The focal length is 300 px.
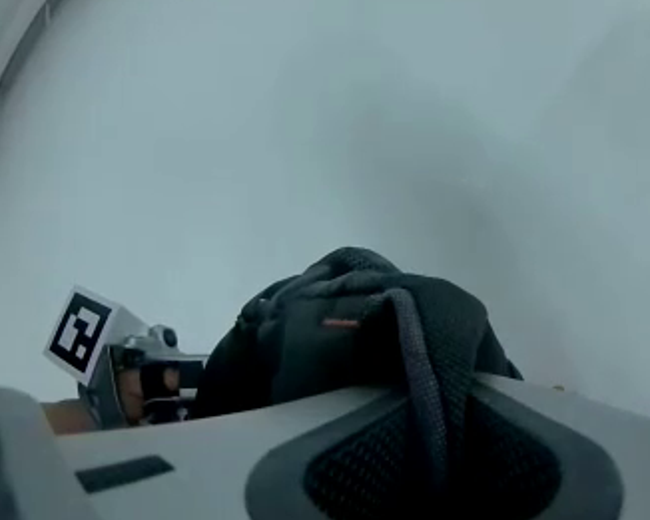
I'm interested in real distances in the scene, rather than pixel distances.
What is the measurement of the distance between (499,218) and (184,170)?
0.735 meters

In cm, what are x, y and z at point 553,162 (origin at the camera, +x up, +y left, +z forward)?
(17.4, -39.1, 40.5)

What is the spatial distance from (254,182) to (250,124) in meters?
0.129

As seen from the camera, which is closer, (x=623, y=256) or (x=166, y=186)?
(x=623, y=256)

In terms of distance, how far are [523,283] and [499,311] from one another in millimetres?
70

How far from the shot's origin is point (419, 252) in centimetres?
53.6

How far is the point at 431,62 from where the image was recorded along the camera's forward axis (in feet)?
1.566

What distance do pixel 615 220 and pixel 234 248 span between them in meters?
0.793

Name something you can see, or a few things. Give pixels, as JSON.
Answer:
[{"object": "bag", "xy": [339, 315]}]

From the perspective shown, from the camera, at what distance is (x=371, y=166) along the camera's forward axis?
553mm

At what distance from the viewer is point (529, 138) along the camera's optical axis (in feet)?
1.373

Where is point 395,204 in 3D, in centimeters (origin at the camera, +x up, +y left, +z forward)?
(10.3, -12.7, 54.3)

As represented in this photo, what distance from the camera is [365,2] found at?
518 millimetres

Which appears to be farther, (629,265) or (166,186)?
(166,186)

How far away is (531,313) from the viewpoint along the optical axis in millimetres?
460

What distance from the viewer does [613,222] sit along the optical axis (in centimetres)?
36.7

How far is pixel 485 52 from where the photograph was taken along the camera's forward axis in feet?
1.409

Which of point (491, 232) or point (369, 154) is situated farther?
point (369, 154)
